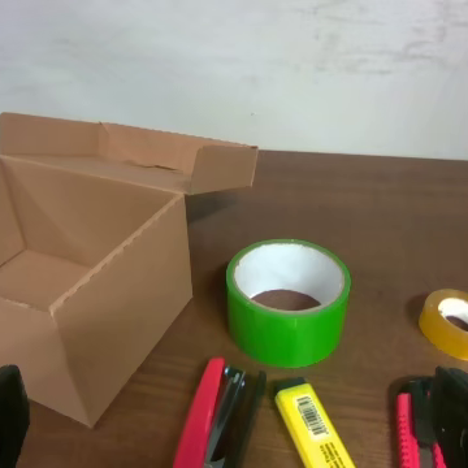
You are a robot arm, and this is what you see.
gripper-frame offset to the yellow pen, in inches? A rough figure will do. 2 inches right, 5 inches down and 4 inches forward
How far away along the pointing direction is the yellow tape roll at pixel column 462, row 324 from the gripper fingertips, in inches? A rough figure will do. 8 inches
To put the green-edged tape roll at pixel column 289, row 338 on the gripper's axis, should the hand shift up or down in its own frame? Down
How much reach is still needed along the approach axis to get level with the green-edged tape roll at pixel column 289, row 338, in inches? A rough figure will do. 6 inches
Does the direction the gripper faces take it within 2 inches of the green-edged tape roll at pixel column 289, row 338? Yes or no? No
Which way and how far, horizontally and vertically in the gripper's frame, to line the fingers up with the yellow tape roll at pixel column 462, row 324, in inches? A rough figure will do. 7 inches right and 5 inches down
